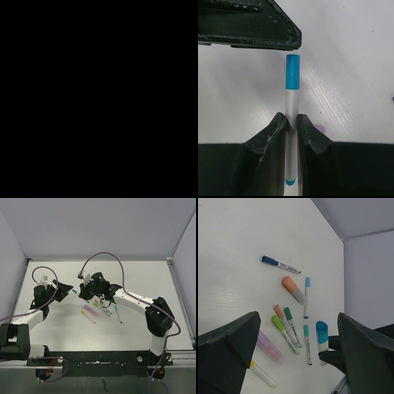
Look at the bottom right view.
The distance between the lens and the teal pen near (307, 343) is forty-six centimetres.
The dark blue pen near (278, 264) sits twenty-two centimetres from the gripper's fingertips.
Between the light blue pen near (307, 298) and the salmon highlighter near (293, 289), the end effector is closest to the salmon highlighter.
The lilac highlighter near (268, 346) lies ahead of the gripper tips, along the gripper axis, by four centimetres.
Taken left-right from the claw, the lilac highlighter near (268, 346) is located six centimetres to the left.
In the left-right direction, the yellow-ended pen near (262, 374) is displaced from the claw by seven centimetres to the left.
